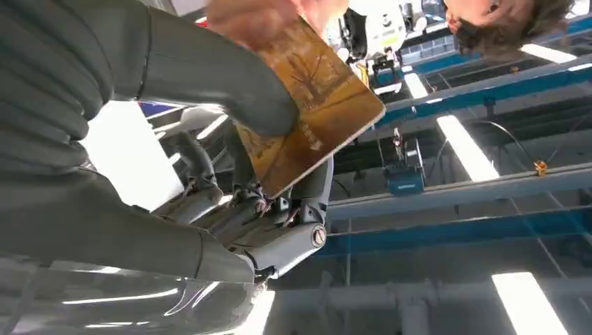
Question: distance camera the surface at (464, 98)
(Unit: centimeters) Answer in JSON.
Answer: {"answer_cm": 360.5}

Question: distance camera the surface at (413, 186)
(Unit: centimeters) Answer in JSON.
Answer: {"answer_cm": 222.2}

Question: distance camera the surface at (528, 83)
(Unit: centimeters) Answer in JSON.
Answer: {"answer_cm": 326.7}

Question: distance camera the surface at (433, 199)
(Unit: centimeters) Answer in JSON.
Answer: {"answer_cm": 233.0}

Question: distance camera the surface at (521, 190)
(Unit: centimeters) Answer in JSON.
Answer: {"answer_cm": 206.9}

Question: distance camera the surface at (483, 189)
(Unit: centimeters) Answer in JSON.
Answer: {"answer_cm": 216.1}

